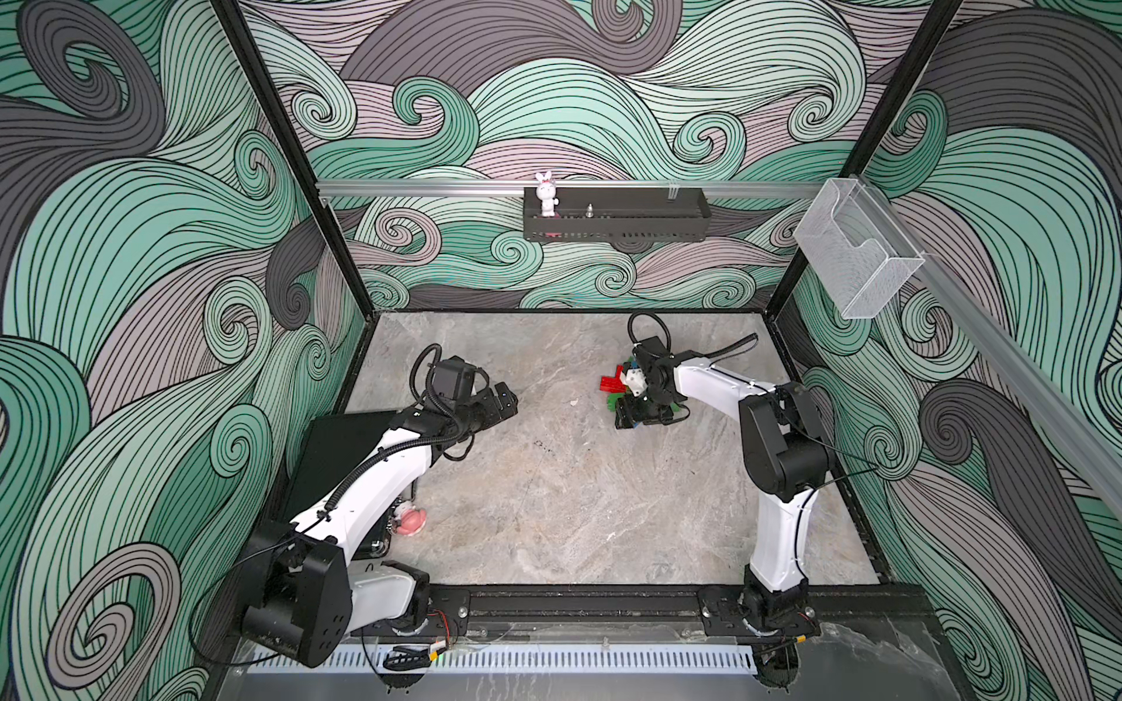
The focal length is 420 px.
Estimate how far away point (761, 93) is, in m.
0.841
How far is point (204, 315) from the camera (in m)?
0.689
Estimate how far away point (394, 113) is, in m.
0.865
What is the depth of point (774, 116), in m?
0.876
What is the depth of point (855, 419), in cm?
95.3
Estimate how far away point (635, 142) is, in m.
0.908
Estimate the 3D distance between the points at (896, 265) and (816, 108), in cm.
35.5
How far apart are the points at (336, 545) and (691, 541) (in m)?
0.659
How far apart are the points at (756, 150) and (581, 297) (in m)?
0.557
